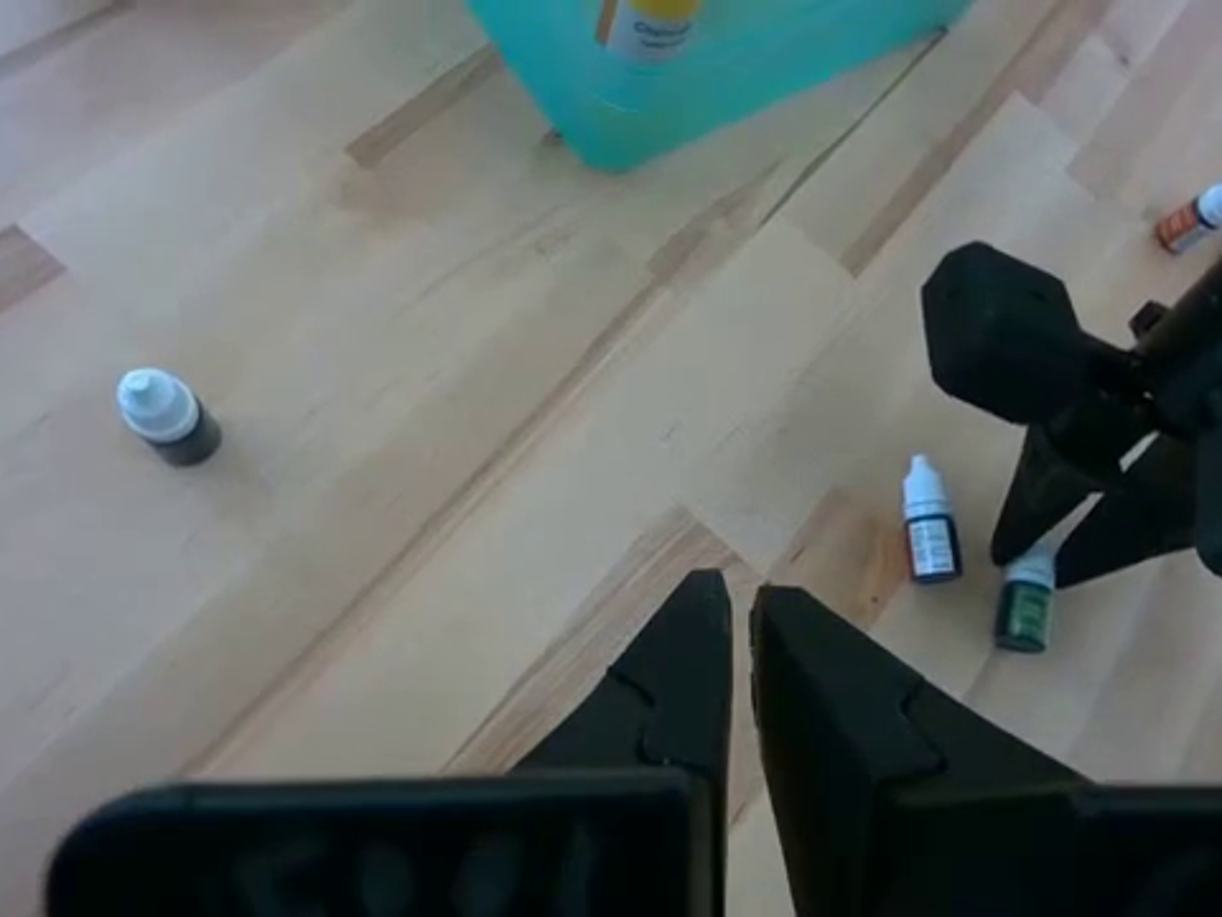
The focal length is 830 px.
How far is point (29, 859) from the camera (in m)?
0.218
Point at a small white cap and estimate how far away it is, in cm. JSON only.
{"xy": [1032, 571], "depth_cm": 30.9}
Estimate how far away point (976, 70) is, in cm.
40.1
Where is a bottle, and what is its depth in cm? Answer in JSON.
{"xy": [161, 408], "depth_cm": 22.3}
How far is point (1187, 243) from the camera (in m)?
0.395
